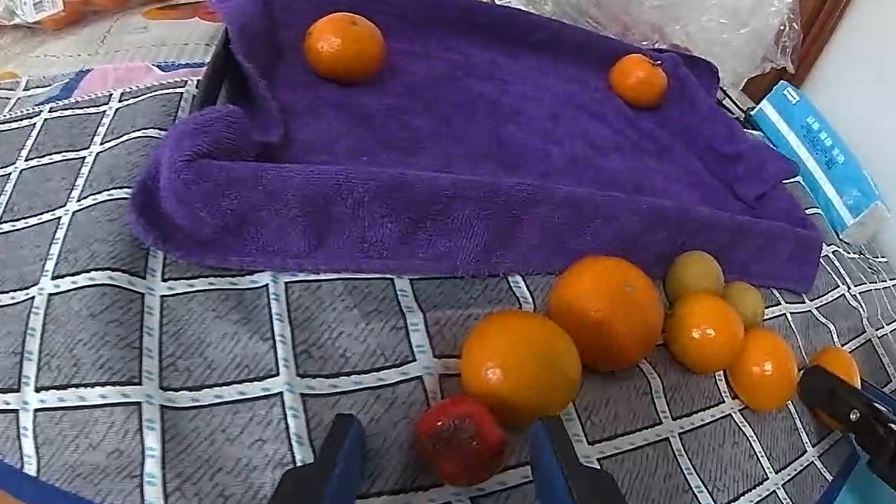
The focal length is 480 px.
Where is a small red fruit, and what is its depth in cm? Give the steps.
Location: (461, 441)
Endpoints: (431, 406), (492, 476)
Span in pixels = sqrt((492 - 431)^2 + (476 - 406)^2) = 93 px
Physical span ≈ 2.4 cm
Depth = focal length * physical span / span in pixels = 480 * 2.4 / 93 = 12.4 cm
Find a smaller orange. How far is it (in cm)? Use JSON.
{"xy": [638, 78], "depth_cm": 29.0}
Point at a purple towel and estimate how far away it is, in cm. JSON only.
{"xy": [492, 151], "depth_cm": 21.5}
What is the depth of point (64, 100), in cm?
16.8
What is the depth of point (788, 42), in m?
0.38
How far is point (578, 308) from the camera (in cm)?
14.8
